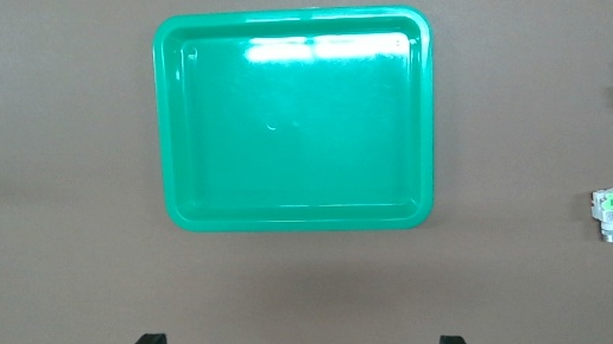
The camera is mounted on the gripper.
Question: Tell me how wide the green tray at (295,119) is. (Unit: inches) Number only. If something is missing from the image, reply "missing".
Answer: 13.0

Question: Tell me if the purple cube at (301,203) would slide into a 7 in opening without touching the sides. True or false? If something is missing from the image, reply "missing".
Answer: missing

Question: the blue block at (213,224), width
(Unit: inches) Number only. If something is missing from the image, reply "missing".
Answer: missing

